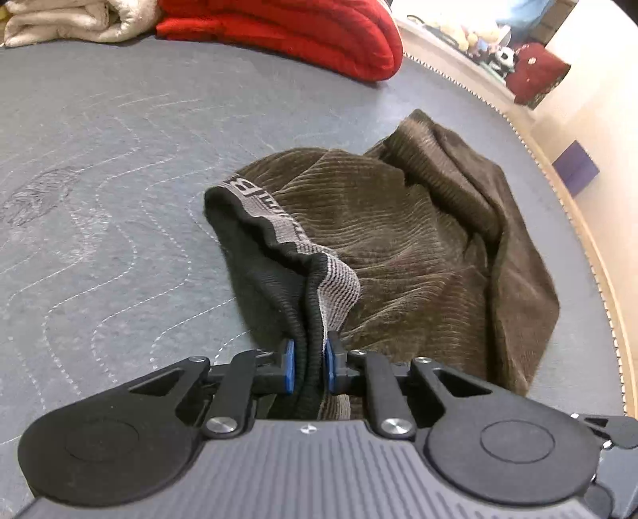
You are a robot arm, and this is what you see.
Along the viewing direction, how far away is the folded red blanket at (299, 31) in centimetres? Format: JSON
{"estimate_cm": 53.9}
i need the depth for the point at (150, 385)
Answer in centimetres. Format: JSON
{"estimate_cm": 8.1}
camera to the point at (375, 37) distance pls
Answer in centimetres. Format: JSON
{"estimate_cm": 52.6}
